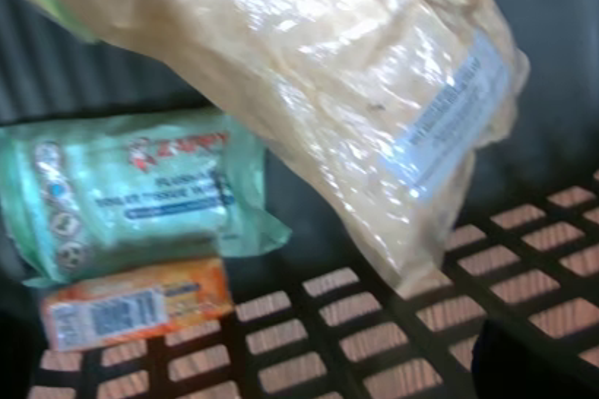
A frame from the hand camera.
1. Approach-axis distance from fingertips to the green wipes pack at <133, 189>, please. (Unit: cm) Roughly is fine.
12 cm or so.
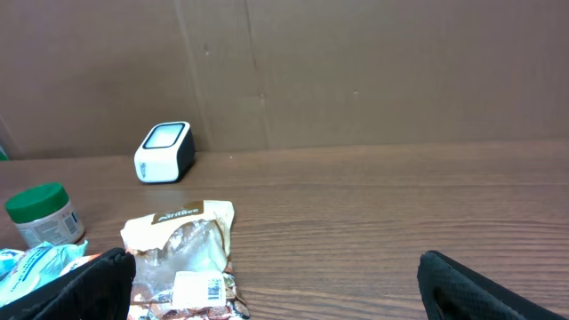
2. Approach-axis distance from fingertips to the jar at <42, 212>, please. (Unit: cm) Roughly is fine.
24 cm or so.
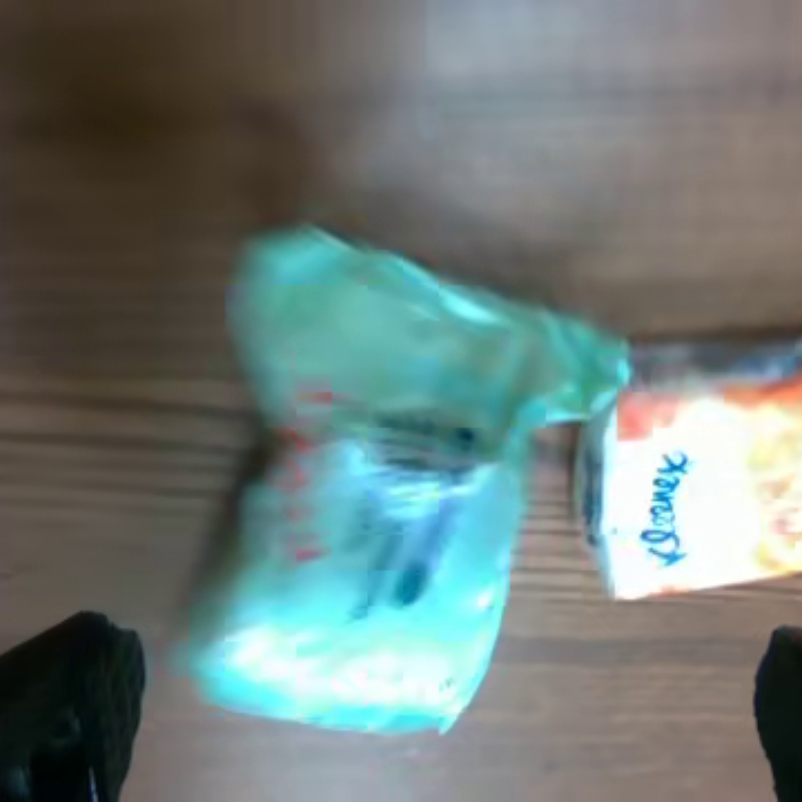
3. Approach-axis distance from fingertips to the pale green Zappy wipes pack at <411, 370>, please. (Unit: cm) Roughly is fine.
6 cm or so.
